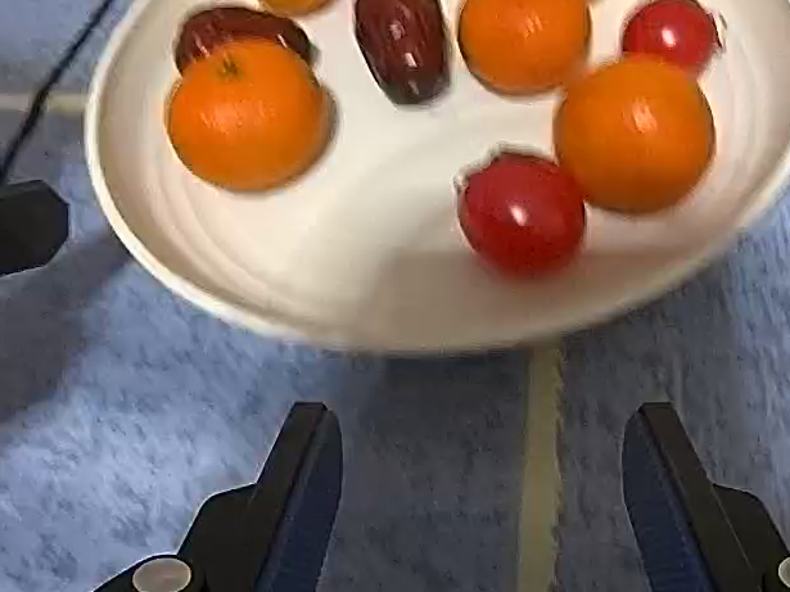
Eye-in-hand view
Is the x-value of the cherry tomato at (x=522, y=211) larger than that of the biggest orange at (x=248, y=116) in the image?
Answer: yes
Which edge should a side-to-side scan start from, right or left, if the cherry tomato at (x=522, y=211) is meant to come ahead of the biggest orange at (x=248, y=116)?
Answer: right
